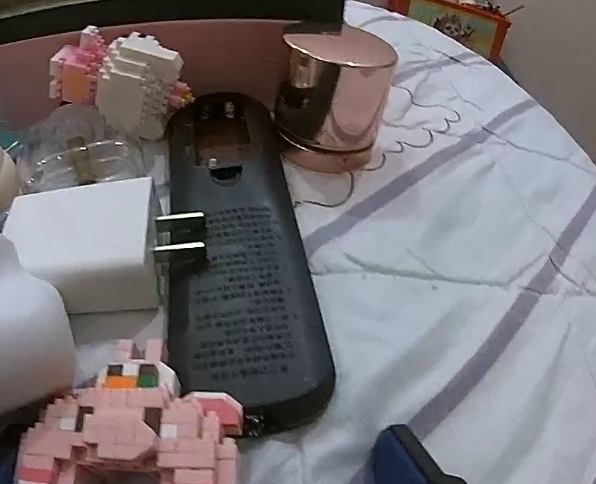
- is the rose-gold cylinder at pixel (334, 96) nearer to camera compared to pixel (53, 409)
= no
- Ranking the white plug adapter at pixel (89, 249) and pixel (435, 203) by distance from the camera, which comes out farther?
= pixel (435, 203)
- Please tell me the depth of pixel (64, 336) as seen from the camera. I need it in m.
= 0.086
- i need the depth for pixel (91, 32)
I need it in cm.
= 15.6
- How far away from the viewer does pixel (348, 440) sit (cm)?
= 10.7
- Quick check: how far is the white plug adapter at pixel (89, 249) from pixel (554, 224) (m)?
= 0.187
